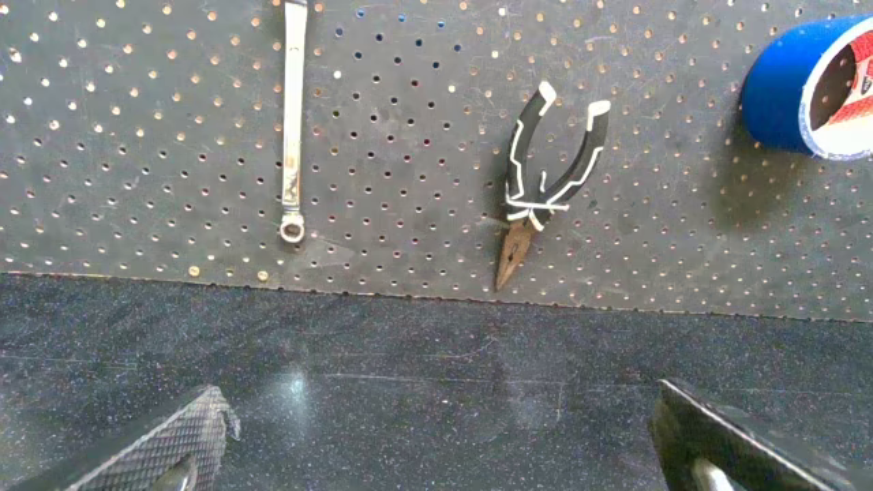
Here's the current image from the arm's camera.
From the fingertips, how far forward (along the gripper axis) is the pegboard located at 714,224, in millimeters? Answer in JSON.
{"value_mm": 280}
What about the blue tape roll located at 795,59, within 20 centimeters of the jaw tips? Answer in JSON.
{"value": false}
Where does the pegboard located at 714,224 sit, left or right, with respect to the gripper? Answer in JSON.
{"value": "right"}
